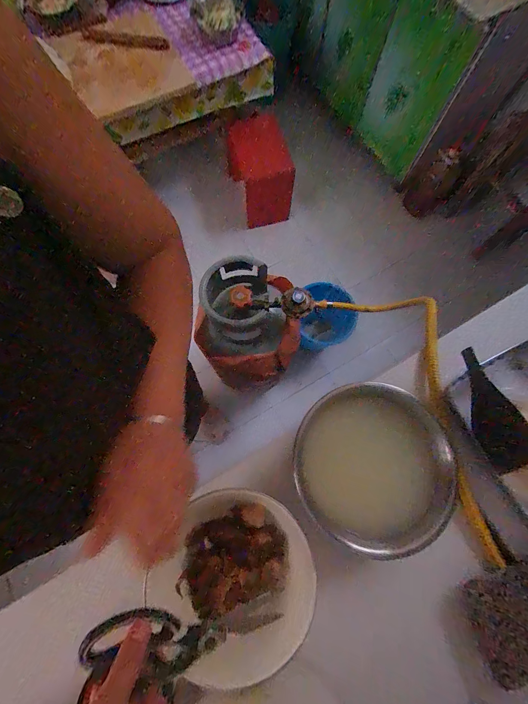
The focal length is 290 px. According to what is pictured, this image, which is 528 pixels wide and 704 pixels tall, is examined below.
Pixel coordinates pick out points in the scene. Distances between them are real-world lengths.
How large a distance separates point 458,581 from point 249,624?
0.310 m

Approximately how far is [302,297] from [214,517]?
50.8cm

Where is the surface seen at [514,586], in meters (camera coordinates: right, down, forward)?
(0.344, 0.322, 0.398)

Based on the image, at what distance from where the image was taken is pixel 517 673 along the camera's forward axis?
368 mm

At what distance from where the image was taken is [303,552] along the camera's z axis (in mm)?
395

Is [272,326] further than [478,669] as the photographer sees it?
Yes

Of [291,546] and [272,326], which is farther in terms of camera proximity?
[272,326]

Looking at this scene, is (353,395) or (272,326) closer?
(353,395)

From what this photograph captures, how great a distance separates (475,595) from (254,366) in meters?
0.613

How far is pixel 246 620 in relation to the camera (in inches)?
12.33

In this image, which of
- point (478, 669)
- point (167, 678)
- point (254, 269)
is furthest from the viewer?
point (254, 269)

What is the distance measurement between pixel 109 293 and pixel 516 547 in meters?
0.623

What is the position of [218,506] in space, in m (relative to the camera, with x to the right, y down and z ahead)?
(-0.067, 0.226, 0.426)

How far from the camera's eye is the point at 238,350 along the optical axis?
0.798 meters

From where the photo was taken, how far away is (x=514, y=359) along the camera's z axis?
1.535 ft

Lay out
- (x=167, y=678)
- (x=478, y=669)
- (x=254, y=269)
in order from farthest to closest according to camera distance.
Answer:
(x=254, y=269)
(x=478, y=669)
(x=167, y=678)

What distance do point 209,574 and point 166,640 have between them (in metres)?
0.125

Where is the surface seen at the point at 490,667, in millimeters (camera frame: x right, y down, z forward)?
(296, 412, 379)

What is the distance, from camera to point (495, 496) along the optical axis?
1.414 ft

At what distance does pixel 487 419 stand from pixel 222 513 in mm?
431

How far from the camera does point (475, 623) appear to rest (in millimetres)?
392

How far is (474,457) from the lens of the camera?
45.0cm

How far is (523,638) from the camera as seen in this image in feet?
1.238
